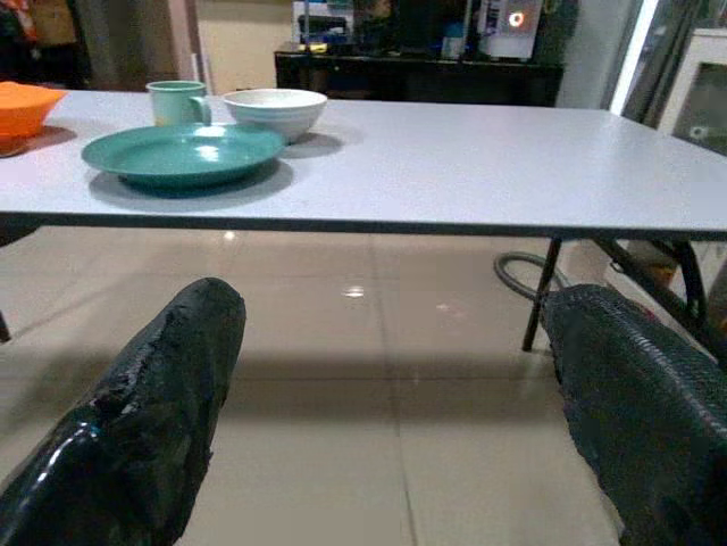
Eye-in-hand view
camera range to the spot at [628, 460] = 7.2cm
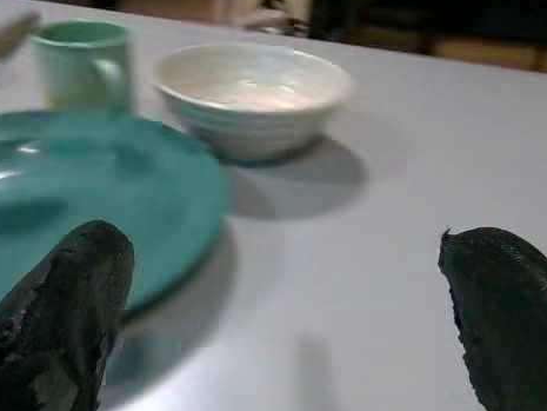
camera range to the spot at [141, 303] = 22.2cm
